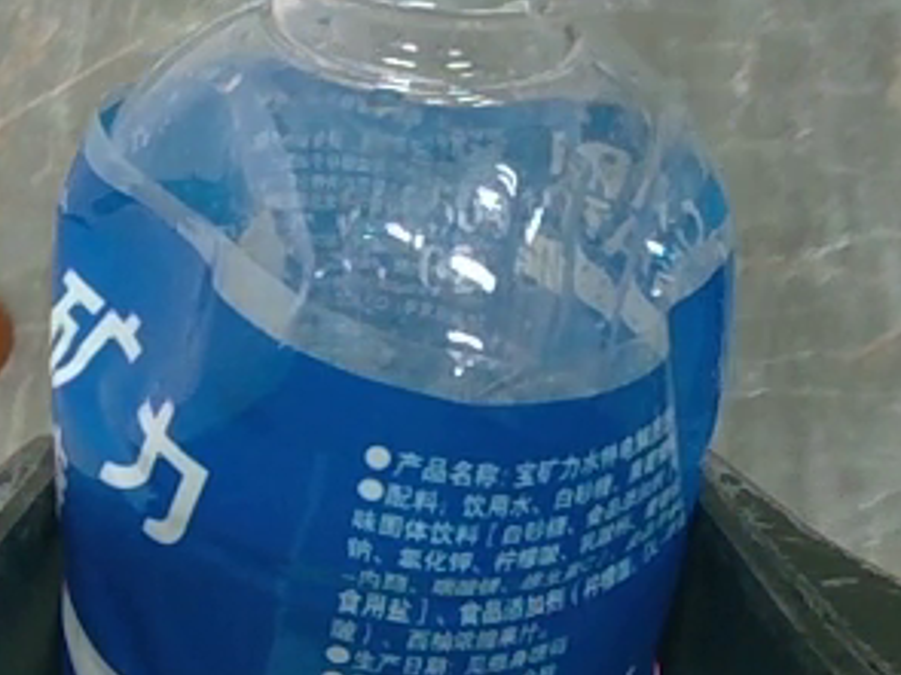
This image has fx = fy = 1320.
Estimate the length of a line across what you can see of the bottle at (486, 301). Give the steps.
Physical span ≈ 5.8 cm
Edges: (56, 298), (728, 304)
Span in pixels = √((728 − 56)² + (304 − 298)²) = 672 px
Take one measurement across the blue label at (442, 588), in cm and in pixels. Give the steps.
Physical span ≈ 5.4 cm
Edges: (66, 516), (657, 629)
Span in pixels = √((657 − 66)² + (629 − 516)²) = 602 px
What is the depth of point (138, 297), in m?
0.106
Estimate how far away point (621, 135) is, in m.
0.103
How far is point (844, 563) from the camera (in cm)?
10.7
